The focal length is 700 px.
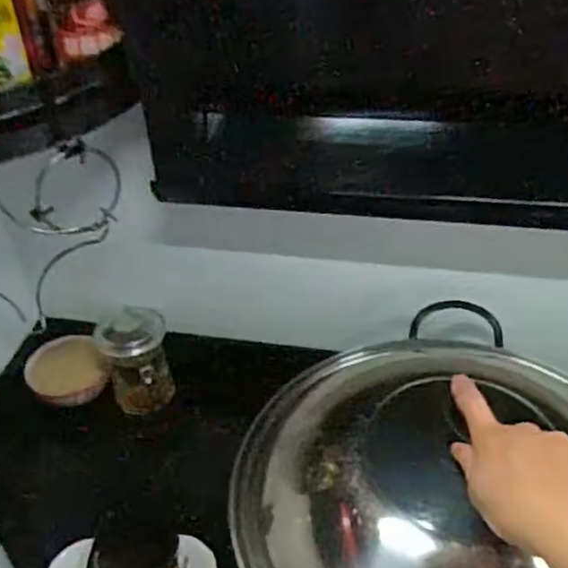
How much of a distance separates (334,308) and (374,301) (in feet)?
0.202

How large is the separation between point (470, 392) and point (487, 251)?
57.5cm

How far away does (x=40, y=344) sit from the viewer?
2.967 feet

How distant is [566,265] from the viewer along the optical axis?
41.16 inches

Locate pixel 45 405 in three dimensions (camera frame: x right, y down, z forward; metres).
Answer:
(-0.315, 0.160, 0.907)

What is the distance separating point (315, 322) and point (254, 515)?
0.473 m

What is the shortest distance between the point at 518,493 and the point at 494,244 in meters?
0.679

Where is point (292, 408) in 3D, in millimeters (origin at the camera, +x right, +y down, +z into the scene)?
(8, 119, 665)

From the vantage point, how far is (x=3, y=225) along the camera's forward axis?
878mm

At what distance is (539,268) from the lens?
105.2 centimetres

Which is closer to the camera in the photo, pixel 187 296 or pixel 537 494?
pixel 537 494

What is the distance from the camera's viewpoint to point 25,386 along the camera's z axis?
90.5 cm

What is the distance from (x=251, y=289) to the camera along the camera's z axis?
3.238 ft

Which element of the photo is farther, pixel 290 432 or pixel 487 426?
pixel 290 432

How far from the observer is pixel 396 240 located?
1027 millimetres

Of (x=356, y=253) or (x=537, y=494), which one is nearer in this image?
(x=537, y=494)

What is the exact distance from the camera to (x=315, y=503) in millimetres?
599

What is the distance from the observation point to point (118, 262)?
862mm

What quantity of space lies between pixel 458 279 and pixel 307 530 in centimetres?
56.2

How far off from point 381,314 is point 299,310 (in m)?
0.126

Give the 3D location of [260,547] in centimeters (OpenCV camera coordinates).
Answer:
(-2.0, 21.8, 57.0)

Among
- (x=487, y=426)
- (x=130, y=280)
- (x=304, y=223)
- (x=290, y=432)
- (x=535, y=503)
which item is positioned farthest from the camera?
(x=304, y=223)

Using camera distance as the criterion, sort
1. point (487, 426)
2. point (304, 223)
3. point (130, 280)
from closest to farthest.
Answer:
1. point (487, 426)
2. point (130, 280)
3. point (304, 223)
